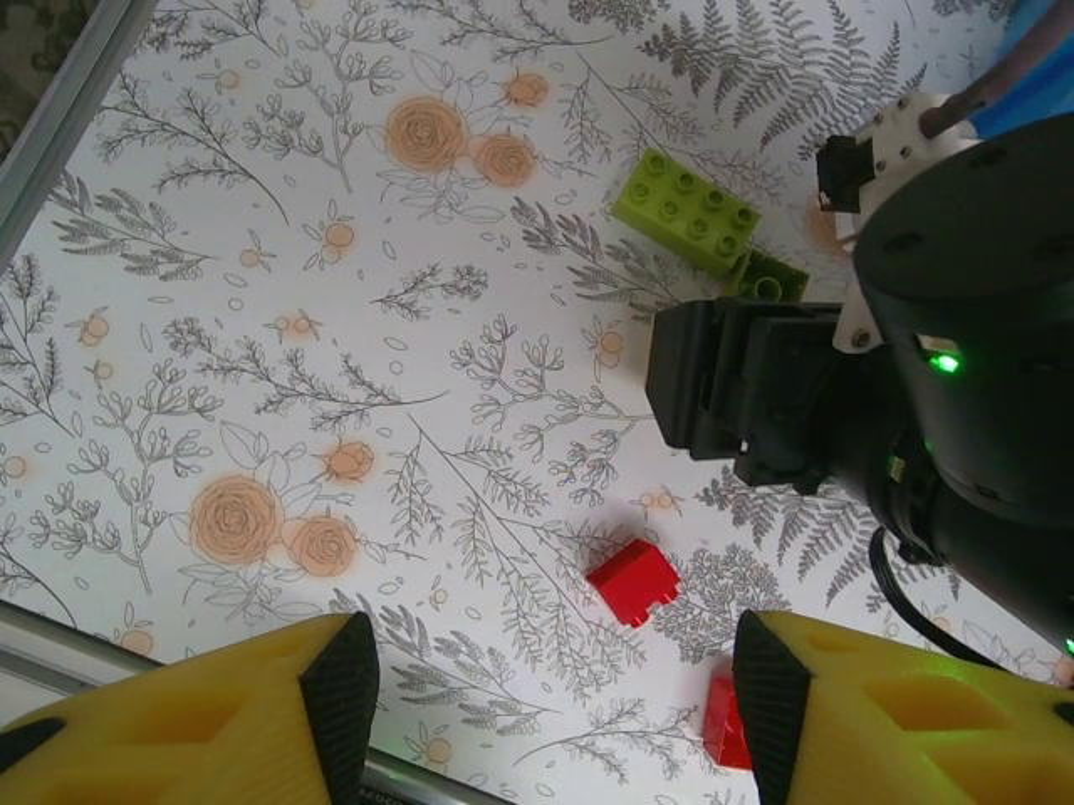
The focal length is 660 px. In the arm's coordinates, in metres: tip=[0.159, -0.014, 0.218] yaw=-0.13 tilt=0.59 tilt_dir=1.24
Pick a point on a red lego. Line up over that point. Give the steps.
Red lego: pixel (635, 579)
Going straight down, the gripper lands at: (492, 535)
Offset right in the image ≈ 0.059 m
Offset up in the image ≈ -0.017 m
Image right, in the arm's axes = (cos(yaw), sin(yaw)) = (cos(-0.13), sin(-0.13)) = (0.992, -0.130)
Image up, in the arm's axes = (-sin(yaw), cos(yaw)) = (0.130, 0.992)
Move = offset right × image right + offset up × image up = 0.059 × (0.992, -0.130) + (-0.017) × (0.130, 0.992) = (0.056, -0.025) m
Goal = tip + move = (0.159, -0.014) + (0.056, -0.025) = (0.215, -0.039) m
Length of the move = √(0.056² + (-0.025)²) = 0.061 m
Lined up before the move (within 0.02 m)? 0.061 ≥ 0.02, so no
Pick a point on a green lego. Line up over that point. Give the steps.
Green lego: pixel (695, 218)
Going straight down, the gripper lands at: (492, 535)
Offset right in the image ≈ 0.094 m
Offset up in the image ≈ 0.145 m
Image right, in the arm's axes = (cos(yaw), sin(yaw)) = (cos(-0.13), sin(-0.13)) = (0.992, -0.130)
Image up, in the arm's axes = (-sin(yaw), cos(yaw)) = (0.130, 0.992)
Move = offset right × image right + offset up × image up = 0.094 × (0.992, -0.130) + 0.145 × (0.130, 0.992) = (0.112, 0.132) m
Goal = tip + move = (0.159, -0.014) + (0.112, 0.132) = (0.271, 0.118) m
Length of the move = √(0.112² + 0.132²) = 0.173 m
Lined up before the move (within 0.02 m)? 0.173 ≥ 0.02, so no
